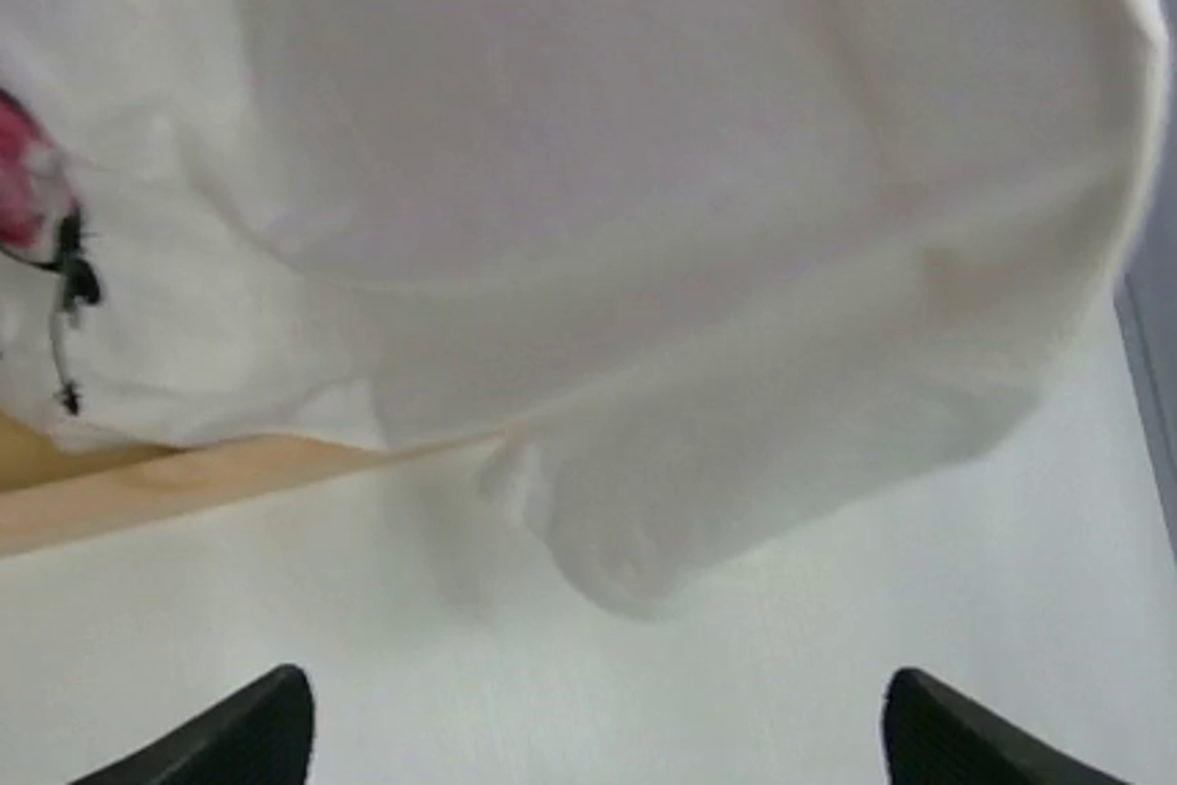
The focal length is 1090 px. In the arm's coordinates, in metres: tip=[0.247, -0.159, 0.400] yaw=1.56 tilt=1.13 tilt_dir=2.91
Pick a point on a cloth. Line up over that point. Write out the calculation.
Cloth: pixel (730, 197)
Going straight down, the gripper lands at: (231, 754)
Offset right in the picture ≈ 0.073 m
Offset up in the picture ≈ 0.132 m
Picture right, in the arm's axes = (cos(yaw), sin(yaw)) = (cos(1.56), sin(1.56)) = (0.011, 1.000)
Picture up, in the arm's axes = (-sin(yaw), cos(yaw)) = (-1.000, 0.011)
Move = offset right · picture right + offset up · picture up = 0.073 · (0.011, 1.000) + 0.132 · (-1.000, 0.011) = (-0.131, 0.074) m
Target = tip + move = (0.247, -0.159) + (-0.131, 0.074) = (0.116, -0.085) m
Distance to move = √((-0.131)² + 0.074²) = 0.150 m
Lined up already (within 0.02 m)? 0.150 ≥ 0.02, so no
